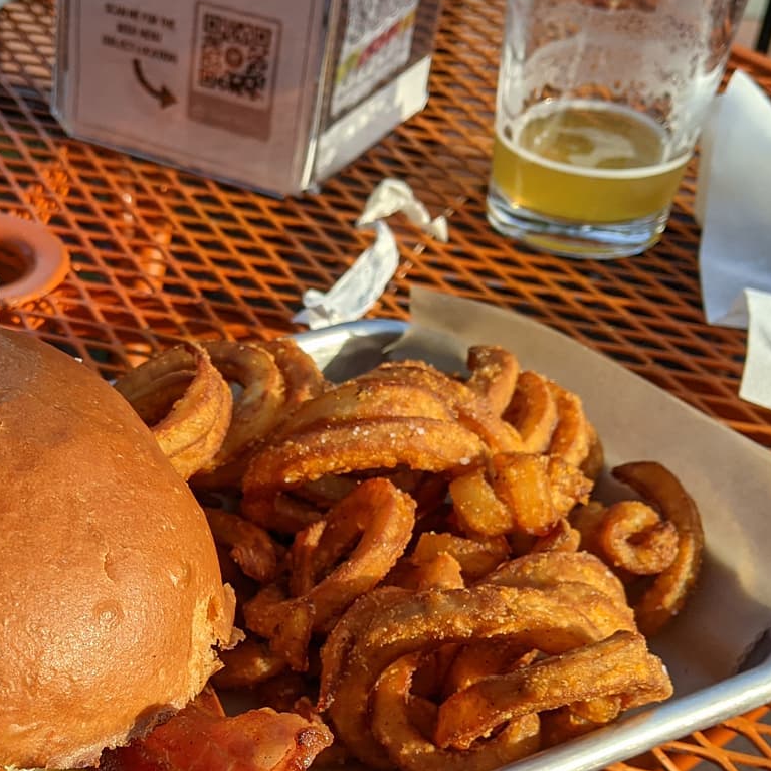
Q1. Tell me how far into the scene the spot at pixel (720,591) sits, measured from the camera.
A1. around 52.7 cm

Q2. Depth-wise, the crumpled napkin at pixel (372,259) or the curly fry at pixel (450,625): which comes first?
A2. the curly fry

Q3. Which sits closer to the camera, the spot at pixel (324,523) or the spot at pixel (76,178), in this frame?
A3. the spot at pixel (324,523)

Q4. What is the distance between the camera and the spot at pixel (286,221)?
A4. around 72.6 cm

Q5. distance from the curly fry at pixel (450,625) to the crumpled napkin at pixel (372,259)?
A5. around 23.8 cm

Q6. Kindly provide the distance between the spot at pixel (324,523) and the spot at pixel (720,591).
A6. around 10.4 cm

